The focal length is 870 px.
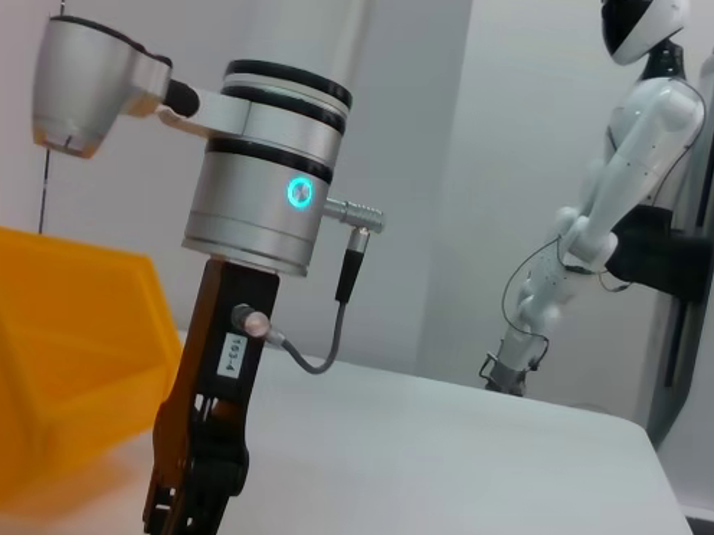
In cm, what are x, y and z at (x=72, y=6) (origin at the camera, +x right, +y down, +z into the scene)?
(-28.3, -26.1, 86.4)

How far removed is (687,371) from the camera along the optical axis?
6.643ft

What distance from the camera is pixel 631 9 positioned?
2038 mm

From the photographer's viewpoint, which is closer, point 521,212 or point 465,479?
point 465,479

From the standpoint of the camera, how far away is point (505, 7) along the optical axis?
8.265 ft

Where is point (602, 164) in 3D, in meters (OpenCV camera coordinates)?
(0.588, -0.248, 2.143)

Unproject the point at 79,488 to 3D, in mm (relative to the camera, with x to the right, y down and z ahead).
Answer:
(-152, 121, 480)

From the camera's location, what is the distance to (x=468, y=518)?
1.708 ft

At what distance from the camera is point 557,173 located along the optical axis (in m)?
2.591

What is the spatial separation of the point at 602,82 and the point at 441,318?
2.711 feet

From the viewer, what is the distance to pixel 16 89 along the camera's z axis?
2.677 ft

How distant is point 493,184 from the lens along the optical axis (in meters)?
2.606

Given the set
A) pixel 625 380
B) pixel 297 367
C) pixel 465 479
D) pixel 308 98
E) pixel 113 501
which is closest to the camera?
pixel 308 98

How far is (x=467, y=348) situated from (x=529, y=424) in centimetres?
198.1

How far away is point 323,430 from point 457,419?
0.128m

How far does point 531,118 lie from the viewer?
2.570 m

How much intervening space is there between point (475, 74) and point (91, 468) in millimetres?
2212

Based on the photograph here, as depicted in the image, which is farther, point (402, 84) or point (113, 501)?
point (402, 84)

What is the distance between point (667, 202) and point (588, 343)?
23.31 inches

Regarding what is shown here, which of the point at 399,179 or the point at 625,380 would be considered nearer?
the point at 399,179

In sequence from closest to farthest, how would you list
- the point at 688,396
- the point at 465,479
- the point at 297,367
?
the point at 465,479
the point at 297,367
the point at 688,396

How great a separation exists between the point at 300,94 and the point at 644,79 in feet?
6.260

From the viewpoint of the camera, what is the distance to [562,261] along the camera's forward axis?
6.400 ft
